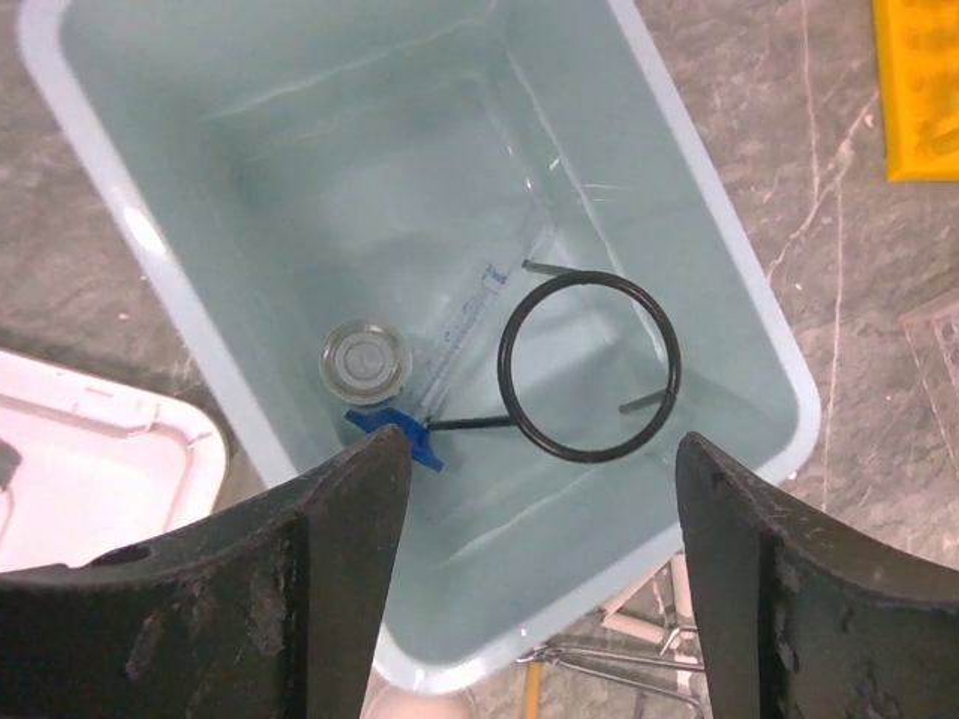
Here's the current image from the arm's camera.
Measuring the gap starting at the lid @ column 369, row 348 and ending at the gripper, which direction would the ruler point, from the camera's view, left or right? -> right
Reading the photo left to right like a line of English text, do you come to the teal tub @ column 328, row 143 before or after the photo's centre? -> before
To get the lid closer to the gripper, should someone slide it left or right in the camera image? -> right
